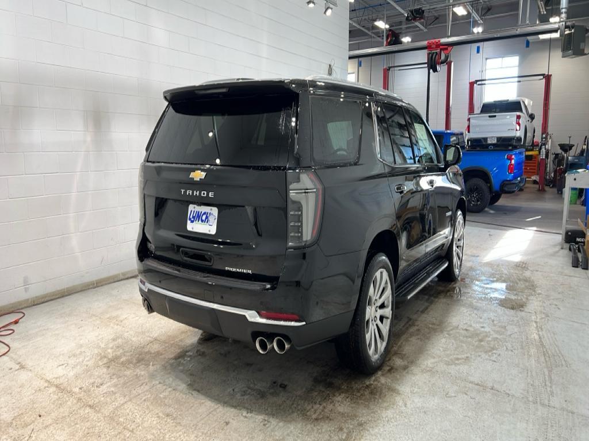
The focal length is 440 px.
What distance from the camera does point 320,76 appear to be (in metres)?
2.58

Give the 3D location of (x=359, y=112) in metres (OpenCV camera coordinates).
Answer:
(0.40, -0.67, 2.70)

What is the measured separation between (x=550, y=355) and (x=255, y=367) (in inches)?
79.2

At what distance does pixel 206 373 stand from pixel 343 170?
1542 millimetres

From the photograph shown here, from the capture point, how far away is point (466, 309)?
12.6ft

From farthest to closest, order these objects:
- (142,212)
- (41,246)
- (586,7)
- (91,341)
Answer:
(586,7), (41,246), (91,341), (142,212)

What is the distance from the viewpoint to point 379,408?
2.38 m

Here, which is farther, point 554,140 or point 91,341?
point 554,140

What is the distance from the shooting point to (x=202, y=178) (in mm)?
2279

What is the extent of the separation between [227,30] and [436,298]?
4.32 m

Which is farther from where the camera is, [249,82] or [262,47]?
[262,47]

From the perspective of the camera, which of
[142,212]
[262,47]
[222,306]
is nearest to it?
[222,306]

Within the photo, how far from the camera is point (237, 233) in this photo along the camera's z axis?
2.18 meters

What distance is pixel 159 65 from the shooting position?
496 cm

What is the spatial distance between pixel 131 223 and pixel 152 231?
2.50m

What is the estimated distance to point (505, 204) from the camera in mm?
10922

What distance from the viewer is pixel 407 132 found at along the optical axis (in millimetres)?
3375

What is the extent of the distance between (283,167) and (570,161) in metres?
13.6

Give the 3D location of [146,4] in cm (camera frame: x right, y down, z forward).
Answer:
(-159, -234, 472)

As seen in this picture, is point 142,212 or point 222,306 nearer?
point 222,306

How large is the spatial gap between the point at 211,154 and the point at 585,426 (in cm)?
238

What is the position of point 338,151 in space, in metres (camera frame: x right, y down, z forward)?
(0.24, -0.38, 2.39)

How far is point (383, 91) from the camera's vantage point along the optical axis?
10.5ft
